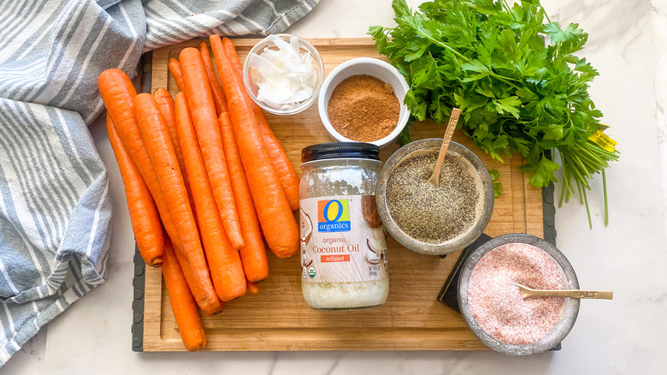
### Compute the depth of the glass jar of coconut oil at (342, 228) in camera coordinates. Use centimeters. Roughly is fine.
about 43 cm

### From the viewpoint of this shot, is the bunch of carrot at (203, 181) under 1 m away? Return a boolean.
true

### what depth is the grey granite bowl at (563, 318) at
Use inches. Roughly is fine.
about 17 in

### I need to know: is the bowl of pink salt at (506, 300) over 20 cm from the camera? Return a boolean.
true

